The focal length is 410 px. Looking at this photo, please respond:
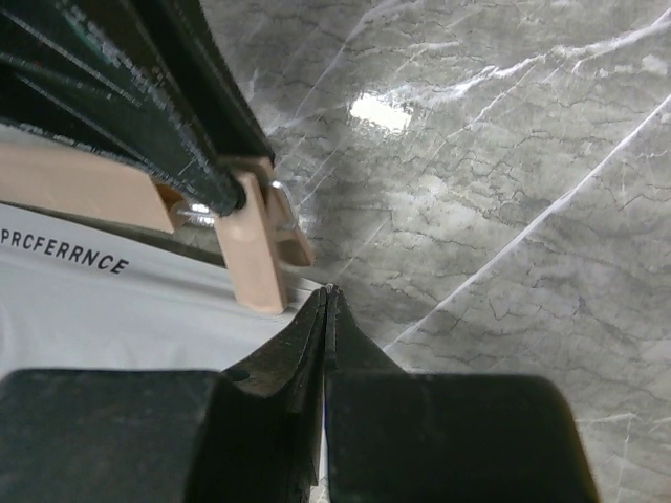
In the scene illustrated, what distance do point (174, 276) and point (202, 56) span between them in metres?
0.125

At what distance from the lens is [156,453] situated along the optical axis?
0.030 metres

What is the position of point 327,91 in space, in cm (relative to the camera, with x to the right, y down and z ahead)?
(-0.7, -6.7, 17.5)

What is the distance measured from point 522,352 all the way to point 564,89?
105 millimetres

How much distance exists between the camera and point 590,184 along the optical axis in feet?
0.511

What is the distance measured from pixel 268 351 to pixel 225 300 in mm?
114

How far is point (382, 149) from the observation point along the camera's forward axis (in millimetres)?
173

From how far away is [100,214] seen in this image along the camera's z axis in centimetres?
16.2

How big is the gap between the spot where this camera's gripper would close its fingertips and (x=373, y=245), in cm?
4.2

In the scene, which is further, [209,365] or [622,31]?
[209,365]

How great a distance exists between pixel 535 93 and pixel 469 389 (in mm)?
155

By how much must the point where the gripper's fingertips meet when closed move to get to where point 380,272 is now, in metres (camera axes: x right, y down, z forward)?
(0.021, -0.008, 0.033)

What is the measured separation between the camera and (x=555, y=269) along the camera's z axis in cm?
16.4

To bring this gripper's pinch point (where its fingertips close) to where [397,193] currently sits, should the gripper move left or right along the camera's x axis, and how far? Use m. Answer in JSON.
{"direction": "right", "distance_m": 0.028}

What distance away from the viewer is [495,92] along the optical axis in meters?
0.159

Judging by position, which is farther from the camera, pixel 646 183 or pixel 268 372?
pixel 646 183

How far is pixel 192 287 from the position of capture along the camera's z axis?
0.658 ft

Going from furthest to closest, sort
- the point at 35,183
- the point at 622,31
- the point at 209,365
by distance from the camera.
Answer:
the point at 209,365 > the point at 35,183 > the point at 622,31

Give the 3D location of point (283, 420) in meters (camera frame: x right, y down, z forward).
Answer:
(-0.007, 0.021, 0.050)

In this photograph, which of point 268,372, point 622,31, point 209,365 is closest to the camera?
point 268,372

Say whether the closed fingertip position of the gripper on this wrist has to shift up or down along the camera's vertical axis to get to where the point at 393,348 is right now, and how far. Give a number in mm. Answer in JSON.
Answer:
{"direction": "down", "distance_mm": 26}

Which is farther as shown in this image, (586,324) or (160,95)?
(586,324)

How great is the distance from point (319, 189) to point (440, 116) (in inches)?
2.33

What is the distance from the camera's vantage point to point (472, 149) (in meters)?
0.164

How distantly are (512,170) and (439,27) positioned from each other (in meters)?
0.063

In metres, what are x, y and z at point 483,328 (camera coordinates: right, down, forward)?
(0.060, 0.034, 0.175)

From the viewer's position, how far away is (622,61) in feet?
0.481
